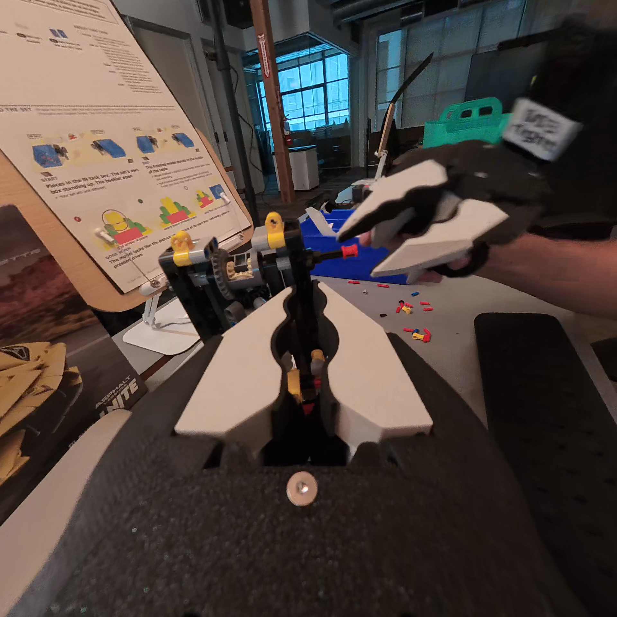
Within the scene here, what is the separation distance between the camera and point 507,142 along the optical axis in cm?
19.9

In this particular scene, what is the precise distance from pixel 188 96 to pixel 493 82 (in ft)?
17.113

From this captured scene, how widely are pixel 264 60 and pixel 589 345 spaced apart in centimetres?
485.3

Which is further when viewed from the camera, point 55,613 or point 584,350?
point 584,350

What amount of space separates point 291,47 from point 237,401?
22.684 feet

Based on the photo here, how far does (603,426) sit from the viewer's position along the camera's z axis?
0.791 feet

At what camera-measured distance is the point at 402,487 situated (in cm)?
5.0

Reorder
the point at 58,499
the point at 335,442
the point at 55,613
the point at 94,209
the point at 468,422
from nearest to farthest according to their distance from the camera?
the point at 55,613, the point at 468,422, the point at 335,442, the point at 58,499, the point at 94,209

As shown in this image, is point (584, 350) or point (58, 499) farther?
point (584, 350)

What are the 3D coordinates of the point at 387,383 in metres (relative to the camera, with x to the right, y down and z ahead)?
(0.023, 0.022, 0.076)

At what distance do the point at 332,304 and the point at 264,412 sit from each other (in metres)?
0.058

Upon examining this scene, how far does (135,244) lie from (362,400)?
1.341 ft

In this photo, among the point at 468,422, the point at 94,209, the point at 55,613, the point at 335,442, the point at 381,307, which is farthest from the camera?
the point at 381,307

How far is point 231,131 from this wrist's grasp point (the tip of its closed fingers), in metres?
5.770

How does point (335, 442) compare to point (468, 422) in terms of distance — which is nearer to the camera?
point (468, 422)

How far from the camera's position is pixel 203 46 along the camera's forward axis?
409.7 cm

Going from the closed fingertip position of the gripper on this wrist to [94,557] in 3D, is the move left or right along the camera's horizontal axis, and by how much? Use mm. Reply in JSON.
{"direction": "left", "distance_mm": 35}

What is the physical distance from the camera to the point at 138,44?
1.433 feet

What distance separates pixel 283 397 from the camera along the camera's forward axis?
7.2 centimetres

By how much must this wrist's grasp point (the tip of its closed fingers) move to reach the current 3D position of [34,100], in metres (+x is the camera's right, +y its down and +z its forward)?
(-0.329, -0.235, 0.159)

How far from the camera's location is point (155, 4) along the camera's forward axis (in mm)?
3343

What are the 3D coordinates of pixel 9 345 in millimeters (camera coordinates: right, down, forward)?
(-281, 35, 243)

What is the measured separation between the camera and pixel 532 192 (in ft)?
0.581

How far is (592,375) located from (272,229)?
421mm

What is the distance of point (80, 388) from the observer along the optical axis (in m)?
0.298

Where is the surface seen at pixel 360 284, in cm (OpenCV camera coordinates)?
(11.4, -5.2, 56.4)

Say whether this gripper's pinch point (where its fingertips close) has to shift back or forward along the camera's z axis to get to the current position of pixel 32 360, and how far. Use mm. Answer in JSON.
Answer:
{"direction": "forward", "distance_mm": 106}
